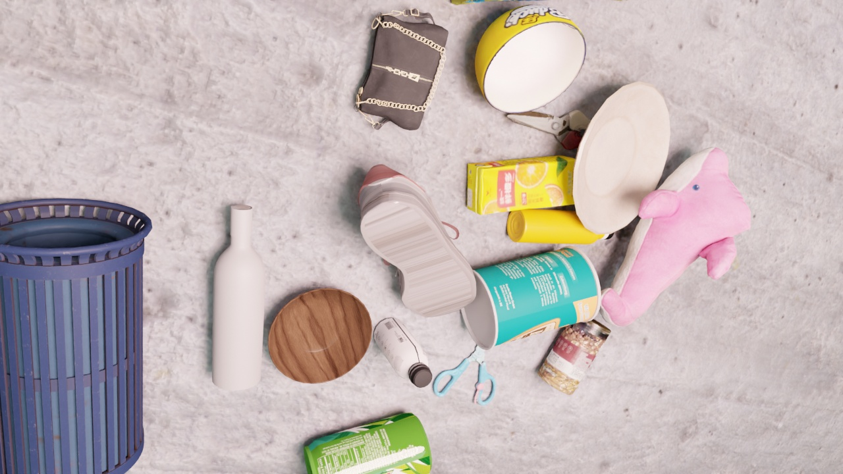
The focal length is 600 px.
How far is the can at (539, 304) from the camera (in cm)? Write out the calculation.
Edges: (461, 315), (597, 276)
Actual size ≈ 17.6 cm
Size in pixels = √((597 - 461)² + (315 - 276)²) = 141 px
Depth = focal length · actual size / size in pixels = 600 · 17.6 / 141 = 74.9 cm
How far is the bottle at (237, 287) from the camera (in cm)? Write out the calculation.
Edges: (239, 205), (236, 391)
Actual size ≈ 19.7 cm
Size in pixels = √((239 - 236)² + (391 - 205)²) = 186 px
Depth = focal length · actual size / size in pixels = 600 · 19.7 / 186 = 63.5 cm
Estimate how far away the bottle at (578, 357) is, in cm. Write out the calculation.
Edges: (595, 320), (554, 388)
Actual size ≈ 11.1 cm
Size in pixels = √((595 - 554)² + (388 - 320)²) = 79 px
Depth = focal length · actual size / size in pixels = 600 · 11.1 / 79 = 84.3 cm
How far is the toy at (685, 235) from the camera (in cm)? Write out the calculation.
Edges: (603, 317), (739, 191)
Actual size ≈ 23.7 cm
Size in pixels = √((739 - 603)² + (317 - 191)²) = 185 px
Depth = focal length · actual size / size in pixels = 600 · 23.7 / 185 = 76.9 cm
